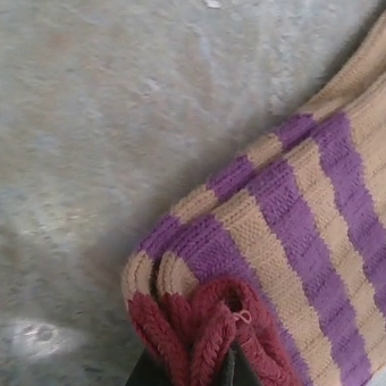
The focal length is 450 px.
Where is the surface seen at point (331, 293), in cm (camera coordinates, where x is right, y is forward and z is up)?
(3.8, 12.2, -2.8)

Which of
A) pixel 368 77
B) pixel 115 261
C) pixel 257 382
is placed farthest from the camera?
pixel 368 77

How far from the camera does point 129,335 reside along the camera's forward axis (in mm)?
95

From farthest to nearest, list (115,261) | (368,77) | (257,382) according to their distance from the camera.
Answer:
(368,77), (115,261), (257,382)

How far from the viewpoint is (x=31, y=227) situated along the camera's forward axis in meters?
0.078

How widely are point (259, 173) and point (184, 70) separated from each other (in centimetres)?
2.9

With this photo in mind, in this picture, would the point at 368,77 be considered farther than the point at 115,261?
Yes

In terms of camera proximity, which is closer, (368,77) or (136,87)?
(136,87)

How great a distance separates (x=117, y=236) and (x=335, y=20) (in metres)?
0.080

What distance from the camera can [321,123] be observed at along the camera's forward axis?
0.367 ft

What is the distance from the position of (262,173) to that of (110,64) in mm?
42

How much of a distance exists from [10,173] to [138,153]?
25 mm

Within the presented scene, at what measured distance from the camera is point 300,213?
108 mm

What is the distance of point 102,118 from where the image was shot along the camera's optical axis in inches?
3.26

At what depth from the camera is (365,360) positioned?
13.9 centimetres

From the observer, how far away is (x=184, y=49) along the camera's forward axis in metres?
0.091

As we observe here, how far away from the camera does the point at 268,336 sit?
0.334ft

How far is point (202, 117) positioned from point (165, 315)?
4.2 centimetres

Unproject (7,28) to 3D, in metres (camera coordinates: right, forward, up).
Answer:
(-0.030, 0.070, 0.026)

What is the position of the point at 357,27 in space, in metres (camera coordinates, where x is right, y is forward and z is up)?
(0.045, 0.123, 0.045)

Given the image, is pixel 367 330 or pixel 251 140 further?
pixel 367 330

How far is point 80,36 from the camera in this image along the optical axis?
0.254 feet
